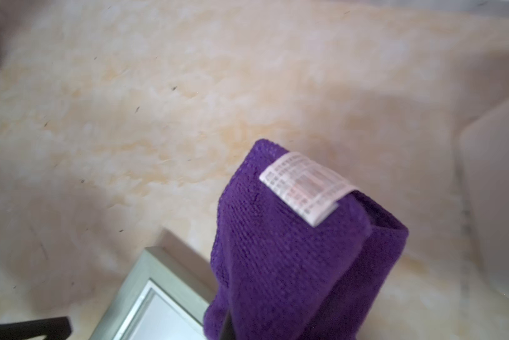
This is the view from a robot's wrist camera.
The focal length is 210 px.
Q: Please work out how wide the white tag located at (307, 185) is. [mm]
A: The width across the white tag located at (307, 185) works out to 18 mm.
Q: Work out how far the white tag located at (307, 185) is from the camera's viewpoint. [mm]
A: The white tag located at (307, 185) sits 70 mm from the camera.
